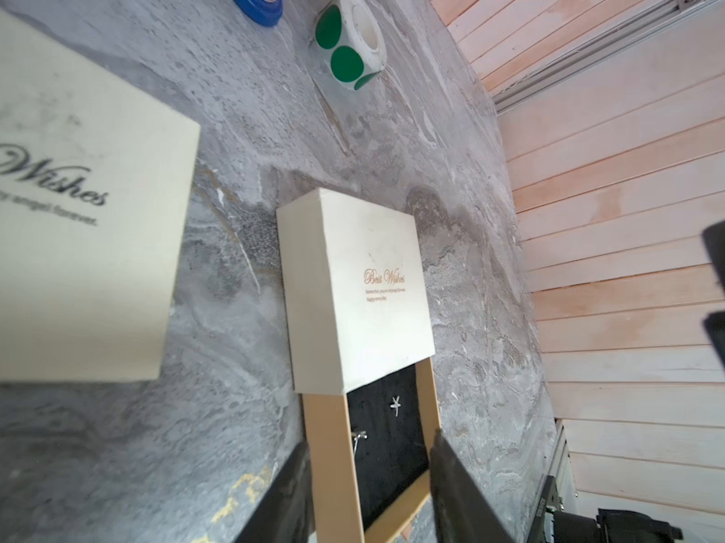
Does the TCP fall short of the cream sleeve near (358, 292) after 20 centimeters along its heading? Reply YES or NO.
NO
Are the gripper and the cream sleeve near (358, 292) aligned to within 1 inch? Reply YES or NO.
YES
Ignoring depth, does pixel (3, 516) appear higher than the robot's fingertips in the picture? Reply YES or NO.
NO
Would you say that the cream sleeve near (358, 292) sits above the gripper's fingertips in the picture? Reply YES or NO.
YES
